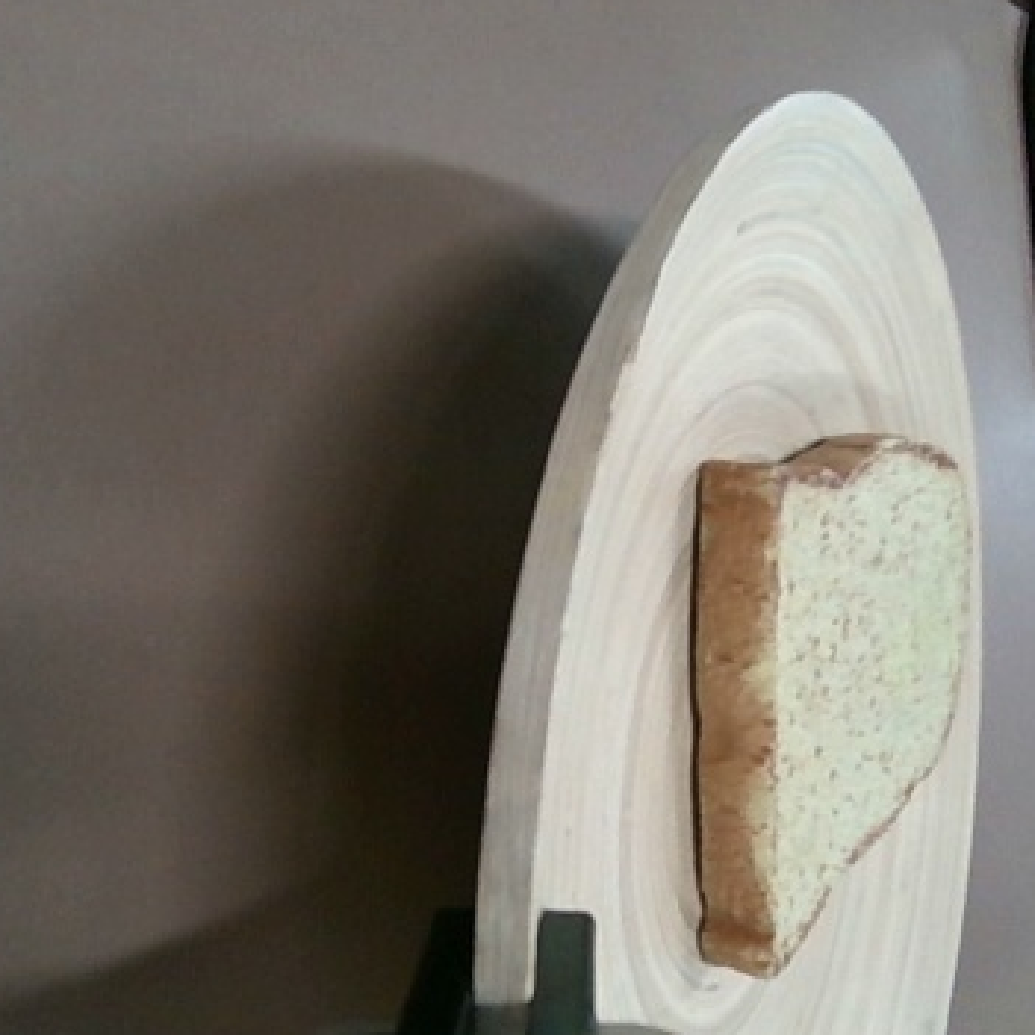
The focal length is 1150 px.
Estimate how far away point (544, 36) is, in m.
0.276
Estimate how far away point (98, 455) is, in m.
0.176
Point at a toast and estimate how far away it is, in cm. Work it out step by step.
Position in the image: (853, 670)
Edge pixels: (824, 908), (836, 437)
Size in pixels = sqrt((836 - 824)^2 + (908 - 437)^2) = 471 px
Real size ≈ 11.5 cm
Distance = focal length * real size / size in pixels = 1150 * 11.5 / 471 = 28.1 cm
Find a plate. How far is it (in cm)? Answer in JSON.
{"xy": [779, 314], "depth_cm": 25.9}
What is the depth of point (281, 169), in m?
0.208
